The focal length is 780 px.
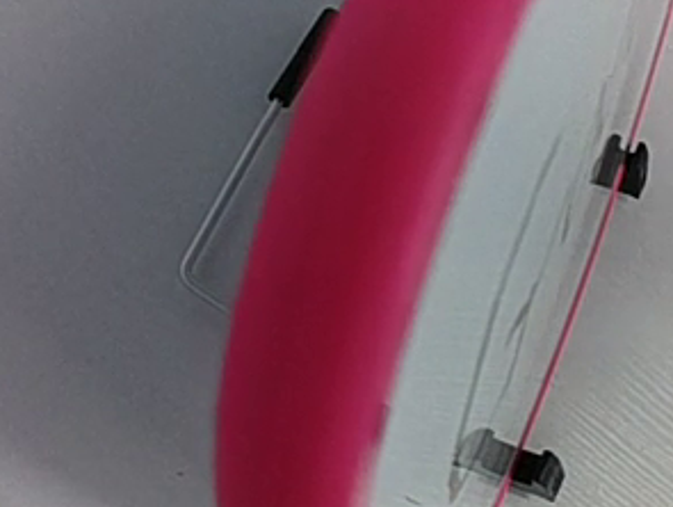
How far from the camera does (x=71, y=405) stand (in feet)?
0.90

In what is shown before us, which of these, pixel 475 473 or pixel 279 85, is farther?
pixel 279 85

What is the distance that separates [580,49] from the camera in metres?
0.38

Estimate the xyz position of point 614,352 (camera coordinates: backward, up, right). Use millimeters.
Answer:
(-335, -47, 125)

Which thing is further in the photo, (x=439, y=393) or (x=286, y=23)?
(x=286, y=23)

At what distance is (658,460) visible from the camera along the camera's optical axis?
1.062 ft

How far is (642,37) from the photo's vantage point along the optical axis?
0.41m

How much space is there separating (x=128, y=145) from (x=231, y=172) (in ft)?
0.15

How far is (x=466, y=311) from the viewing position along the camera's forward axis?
318mm

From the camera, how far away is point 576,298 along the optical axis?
1.117ft

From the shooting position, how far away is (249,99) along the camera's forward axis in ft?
1.09

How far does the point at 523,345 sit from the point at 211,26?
0.20 meters

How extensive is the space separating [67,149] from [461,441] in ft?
0.65

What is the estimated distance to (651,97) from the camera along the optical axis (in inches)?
15.51

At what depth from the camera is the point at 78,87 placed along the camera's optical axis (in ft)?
1.03

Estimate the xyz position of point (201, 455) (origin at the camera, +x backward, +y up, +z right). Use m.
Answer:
(-0.280, -0.075, -0.050)

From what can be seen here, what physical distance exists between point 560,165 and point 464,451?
14.4 cm

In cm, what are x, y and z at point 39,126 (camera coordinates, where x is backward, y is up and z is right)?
(-30.5, 5.1, -12.4)

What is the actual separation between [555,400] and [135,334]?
0.17m

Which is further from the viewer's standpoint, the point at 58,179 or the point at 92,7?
the point at 92,7

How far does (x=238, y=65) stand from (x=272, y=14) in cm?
3.4
